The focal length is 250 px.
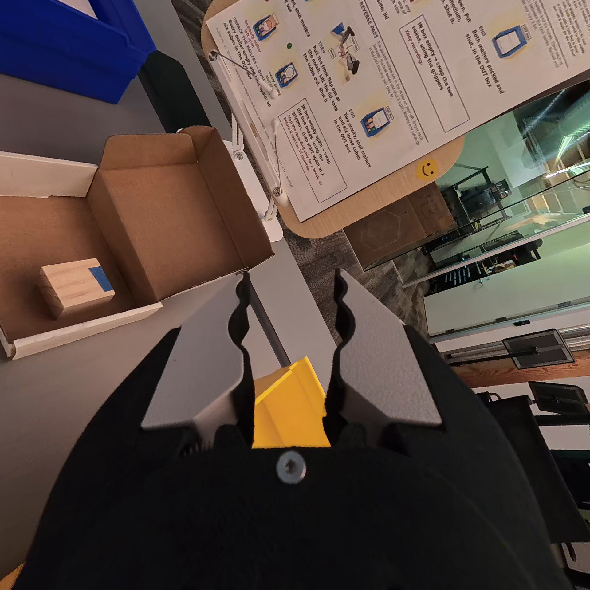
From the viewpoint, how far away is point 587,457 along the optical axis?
149.7cm

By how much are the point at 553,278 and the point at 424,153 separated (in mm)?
4406

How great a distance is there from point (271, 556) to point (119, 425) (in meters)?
0.046

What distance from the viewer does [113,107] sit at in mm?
345

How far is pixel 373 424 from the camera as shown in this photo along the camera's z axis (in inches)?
2.56

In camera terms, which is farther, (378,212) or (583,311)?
(583,311)

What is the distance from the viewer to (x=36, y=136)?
0.265m

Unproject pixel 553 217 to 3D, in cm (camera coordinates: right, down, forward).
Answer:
(407.7, -122.5, 390.7)

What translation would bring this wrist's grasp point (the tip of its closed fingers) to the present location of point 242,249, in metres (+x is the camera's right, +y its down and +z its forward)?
(-0.061, -0.040, 0.140)

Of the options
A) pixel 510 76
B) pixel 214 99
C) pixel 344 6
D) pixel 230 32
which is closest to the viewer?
pixel 510 76

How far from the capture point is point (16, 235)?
0.226 m

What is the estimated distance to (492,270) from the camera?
4.467 meters

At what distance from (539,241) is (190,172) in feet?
18.056

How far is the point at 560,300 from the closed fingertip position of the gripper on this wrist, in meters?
4.349

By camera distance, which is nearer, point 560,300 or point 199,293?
point 199,293

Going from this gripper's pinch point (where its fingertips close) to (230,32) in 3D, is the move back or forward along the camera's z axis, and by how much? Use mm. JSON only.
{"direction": "forward", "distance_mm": 164}

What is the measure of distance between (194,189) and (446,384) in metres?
0.309

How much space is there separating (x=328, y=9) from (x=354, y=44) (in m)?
0.052

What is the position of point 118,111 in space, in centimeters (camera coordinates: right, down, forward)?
(-24.8, -25.9, 34.8)

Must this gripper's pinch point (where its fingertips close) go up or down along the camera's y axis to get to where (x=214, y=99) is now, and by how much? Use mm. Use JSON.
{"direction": "up", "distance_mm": 409}

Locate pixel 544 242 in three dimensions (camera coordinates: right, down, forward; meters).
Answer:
(3.931, -0.826, 3.902)

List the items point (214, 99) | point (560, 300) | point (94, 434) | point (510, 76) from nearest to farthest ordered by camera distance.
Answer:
point (94, 434) → point (510, 76) → point (214, 99) → point (560, 300)

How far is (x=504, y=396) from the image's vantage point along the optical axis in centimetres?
245.5

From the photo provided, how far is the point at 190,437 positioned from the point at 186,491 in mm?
16

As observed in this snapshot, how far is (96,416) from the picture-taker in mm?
63

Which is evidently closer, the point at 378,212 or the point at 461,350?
the point at 378,212

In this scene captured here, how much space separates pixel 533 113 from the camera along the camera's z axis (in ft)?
13.802
